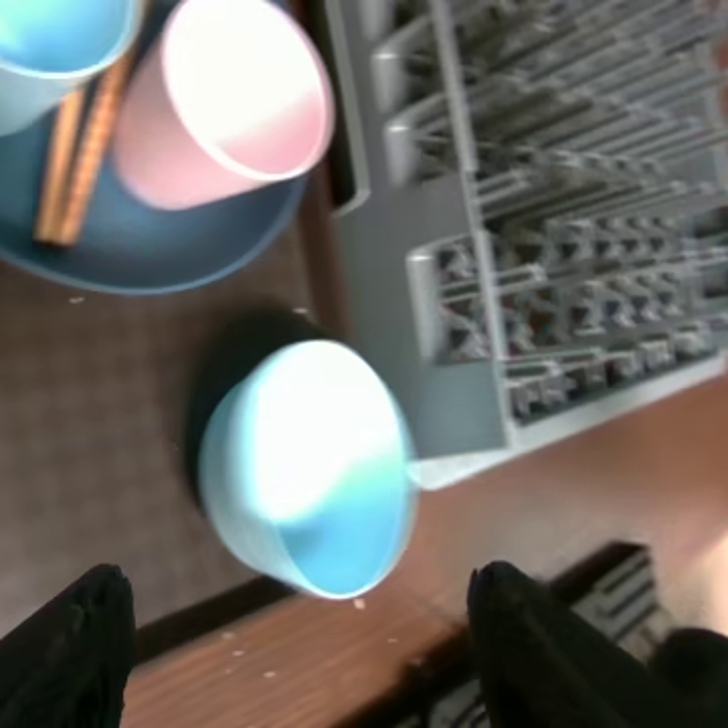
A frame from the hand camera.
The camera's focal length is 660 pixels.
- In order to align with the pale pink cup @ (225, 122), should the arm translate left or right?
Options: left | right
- left
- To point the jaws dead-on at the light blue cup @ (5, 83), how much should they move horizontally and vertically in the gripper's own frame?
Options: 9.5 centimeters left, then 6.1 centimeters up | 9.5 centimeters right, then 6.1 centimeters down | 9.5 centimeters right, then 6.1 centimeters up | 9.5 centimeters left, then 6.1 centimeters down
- 9.5 centimeters left, then 6.1 centimeters up
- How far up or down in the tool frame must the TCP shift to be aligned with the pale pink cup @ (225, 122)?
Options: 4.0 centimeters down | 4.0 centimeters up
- 4.0 centimeters up
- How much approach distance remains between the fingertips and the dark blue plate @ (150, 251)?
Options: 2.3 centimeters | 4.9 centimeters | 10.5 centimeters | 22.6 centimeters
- 22.6 centimeters
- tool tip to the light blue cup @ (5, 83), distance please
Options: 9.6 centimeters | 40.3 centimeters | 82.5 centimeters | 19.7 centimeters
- 19.7 centimeters
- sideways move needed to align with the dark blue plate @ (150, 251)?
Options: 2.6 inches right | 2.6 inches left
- 2.6 inches left
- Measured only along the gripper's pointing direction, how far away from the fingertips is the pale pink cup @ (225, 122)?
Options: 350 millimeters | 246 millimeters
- 246 millimeters
